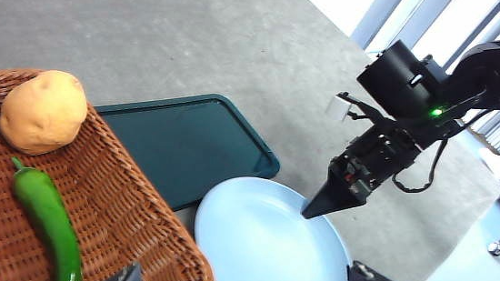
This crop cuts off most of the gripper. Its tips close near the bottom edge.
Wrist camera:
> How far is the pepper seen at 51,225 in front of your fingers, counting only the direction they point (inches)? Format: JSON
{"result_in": 7.8}
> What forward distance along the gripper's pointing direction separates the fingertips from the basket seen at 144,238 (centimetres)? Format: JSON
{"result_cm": 22.9}
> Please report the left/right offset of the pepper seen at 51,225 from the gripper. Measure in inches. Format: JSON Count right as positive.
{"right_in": -6.3}
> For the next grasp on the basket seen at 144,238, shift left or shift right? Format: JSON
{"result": "left"}
